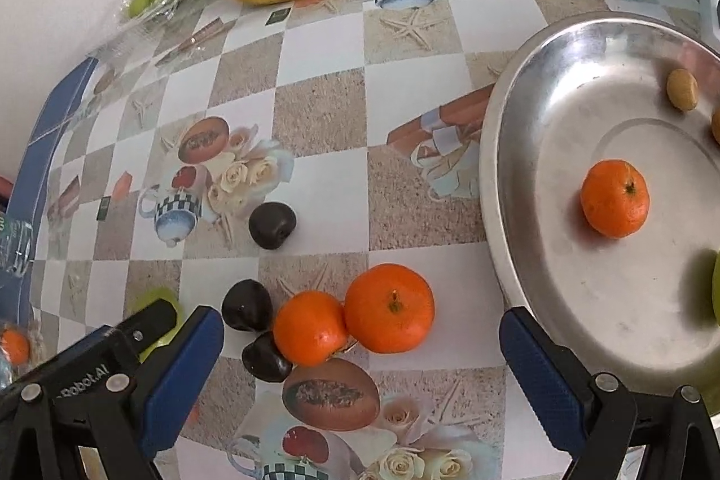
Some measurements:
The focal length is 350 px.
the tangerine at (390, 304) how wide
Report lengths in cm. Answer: 3.8 centimetres
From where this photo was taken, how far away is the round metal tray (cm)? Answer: 16.7 centimetres
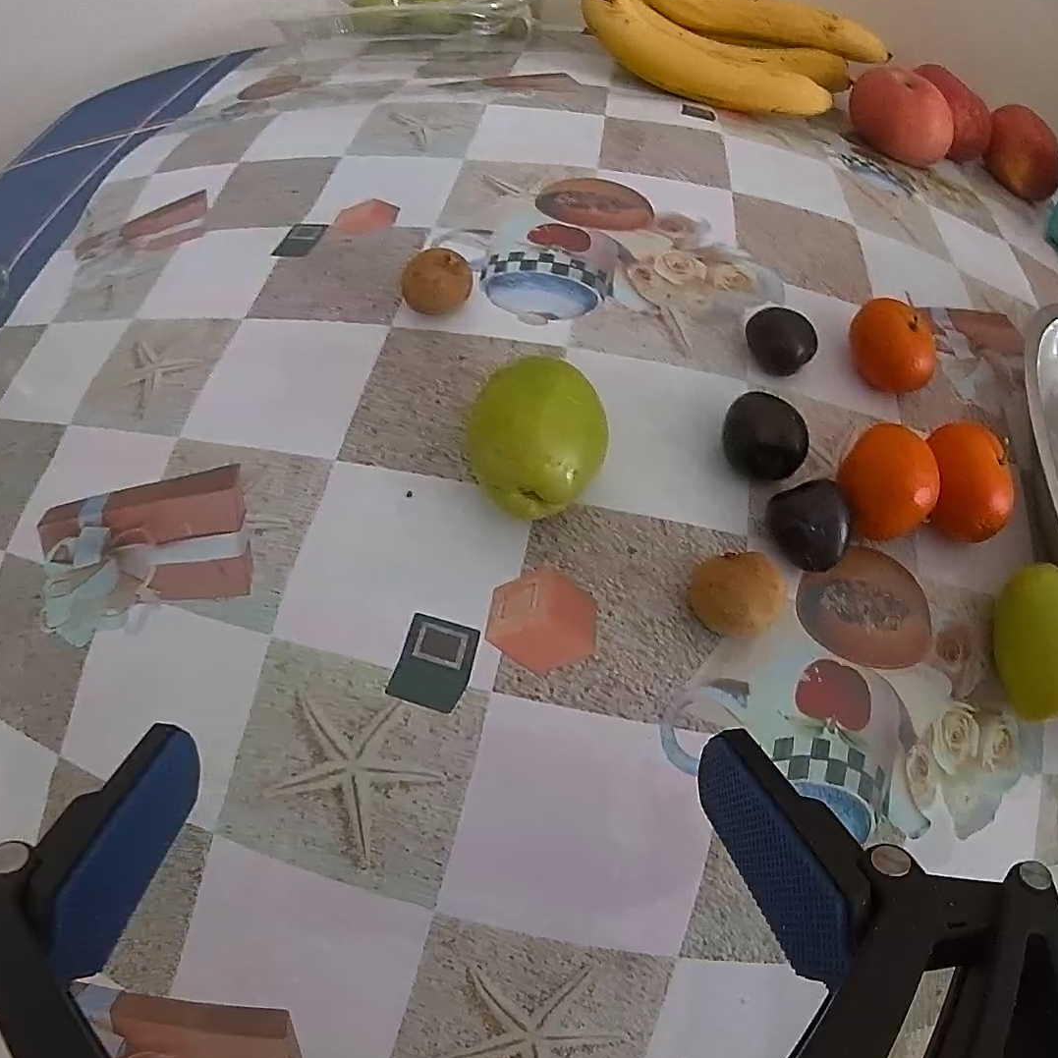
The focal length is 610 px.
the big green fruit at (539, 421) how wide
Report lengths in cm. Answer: 3.9 centimetres
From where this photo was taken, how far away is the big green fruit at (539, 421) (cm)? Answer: 15.1 centimetres
